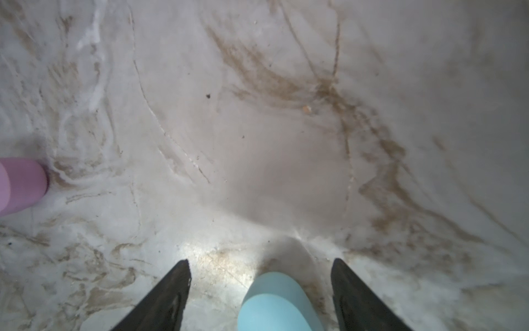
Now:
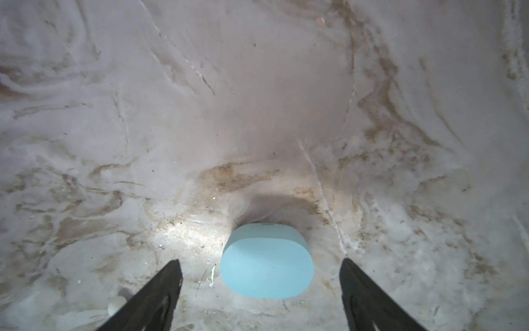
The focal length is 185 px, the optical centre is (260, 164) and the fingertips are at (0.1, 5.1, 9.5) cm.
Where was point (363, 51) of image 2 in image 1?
[359, 135]
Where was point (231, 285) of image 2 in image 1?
out of view
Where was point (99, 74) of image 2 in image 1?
[121, 168]
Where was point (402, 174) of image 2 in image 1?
[432, 275]
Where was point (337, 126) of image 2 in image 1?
[337, 215]
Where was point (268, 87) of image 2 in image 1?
[258, 175]
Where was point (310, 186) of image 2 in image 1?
[312, 280]
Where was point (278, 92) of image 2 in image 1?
[269, 180]
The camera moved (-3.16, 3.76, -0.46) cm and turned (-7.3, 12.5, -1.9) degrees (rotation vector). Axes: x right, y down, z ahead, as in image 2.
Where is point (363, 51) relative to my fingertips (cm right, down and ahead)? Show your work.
Match in image 1: (359, 135)
Lens distortion: small, but non-square pixels can throw off triangulation
Depth ≈ 11.4 cm
Right of the camera ≈ 6.4 cm
Down from the camera ≈ -6.5 cm
From the fingertips = (right, down, depth) - fingertips = (6.4, -6.5, 11.4) - (0.1, 5.1, 9.5) = (6.3, -11.6, 1.9) cm
Is that point where the fingertips would close? no
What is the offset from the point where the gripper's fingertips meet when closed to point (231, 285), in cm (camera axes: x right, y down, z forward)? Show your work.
Match in image 1: out of view, so can't triangulate
Depth ≈ 11.7 cm
Right of the camera ≈ -1.8 cm
Down from the camera ≈ 7.1 cm
From the fingertips = (right, down, depth) - fingertips = (-1.8, 7.1, 11.7) - (0.1, 5.1, 9.5) = (-1.9, 2.0, 2.2) cm
Is that point where the fingertips would close? no
